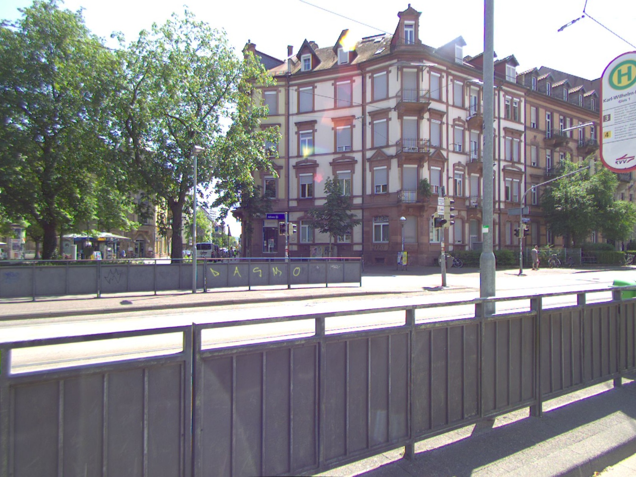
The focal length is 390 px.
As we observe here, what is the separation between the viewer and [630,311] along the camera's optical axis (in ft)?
14.2

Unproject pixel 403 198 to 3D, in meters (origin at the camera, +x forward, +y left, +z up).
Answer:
(30.09, -6.47, 2.92)

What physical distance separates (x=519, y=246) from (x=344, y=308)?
90.2ft

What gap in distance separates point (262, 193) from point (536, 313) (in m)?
24.1

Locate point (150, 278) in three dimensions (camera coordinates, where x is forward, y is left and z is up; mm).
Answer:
(10716, 4708, -1060)

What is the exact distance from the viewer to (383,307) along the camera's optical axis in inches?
373

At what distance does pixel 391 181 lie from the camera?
101 ft

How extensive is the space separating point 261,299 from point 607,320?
779 cm

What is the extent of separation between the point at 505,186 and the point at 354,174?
49.2 feet

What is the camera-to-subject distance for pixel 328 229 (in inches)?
1110

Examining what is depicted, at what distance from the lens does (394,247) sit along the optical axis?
30445 millimetres

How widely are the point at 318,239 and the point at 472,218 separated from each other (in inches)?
536

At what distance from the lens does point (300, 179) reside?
34024mm

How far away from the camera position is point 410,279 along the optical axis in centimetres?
1719

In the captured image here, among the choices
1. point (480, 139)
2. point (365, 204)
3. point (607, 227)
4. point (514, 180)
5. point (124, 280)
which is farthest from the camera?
point (514, 180)

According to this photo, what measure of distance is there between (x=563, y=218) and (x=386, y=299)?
3096 centimetres

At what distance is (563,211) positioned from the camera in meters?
34.6

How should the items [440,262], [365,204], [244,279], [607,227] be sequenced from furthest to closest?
1. [607,227]
2. [365,204]
3. [440,262]
4. [244,279]

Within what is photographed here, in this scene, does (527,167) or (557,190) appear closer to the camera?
(557,190)

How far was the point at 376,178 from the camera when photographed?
31483 mm

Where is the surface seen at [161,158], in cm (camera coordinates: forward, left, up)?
(1900, 776, 379)

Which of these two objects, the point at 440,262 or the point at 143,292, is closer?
the point at 143,292

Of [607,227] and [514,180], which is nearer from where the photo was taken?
[607,227]
